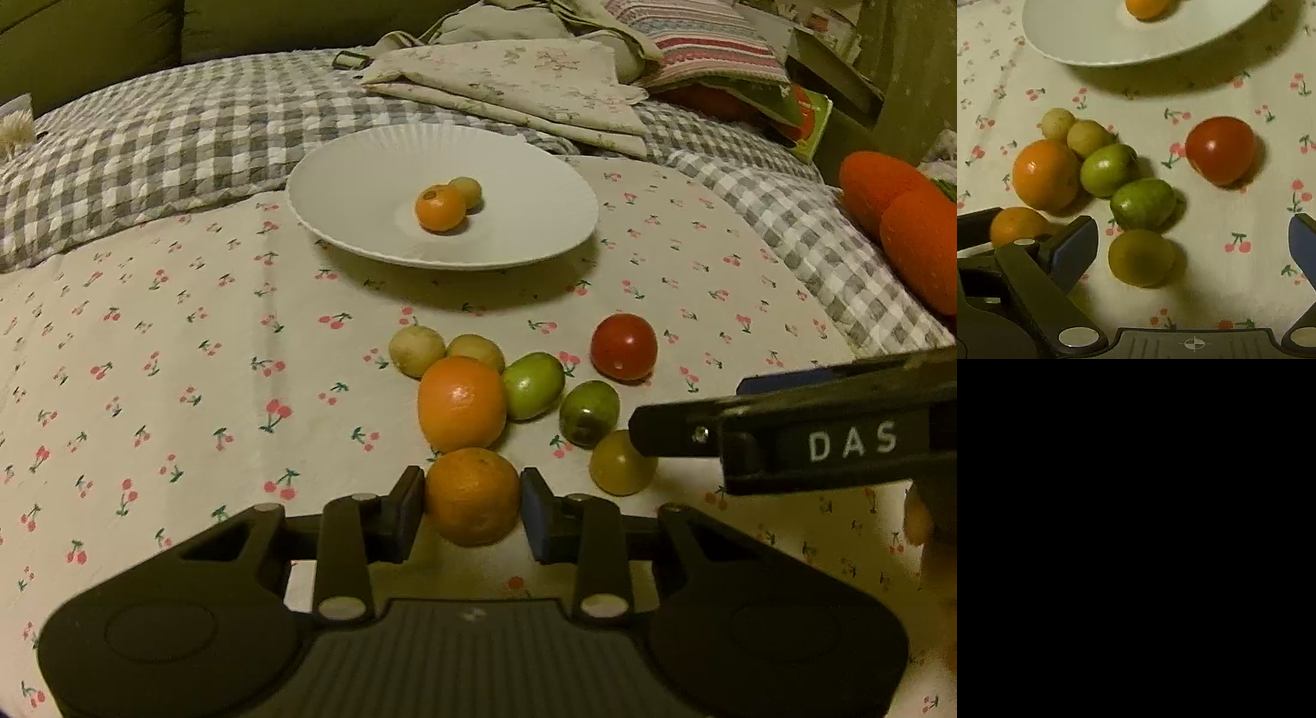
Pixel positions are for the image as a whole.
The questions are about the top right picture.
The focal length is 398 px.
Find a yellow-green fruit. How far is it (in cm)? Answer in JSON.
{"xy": [1141, 257], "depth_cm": 17.8}
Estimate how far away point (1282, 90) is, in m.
0.249
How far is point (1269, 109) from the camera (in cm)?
24.1
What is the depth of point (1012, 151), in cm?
25.8
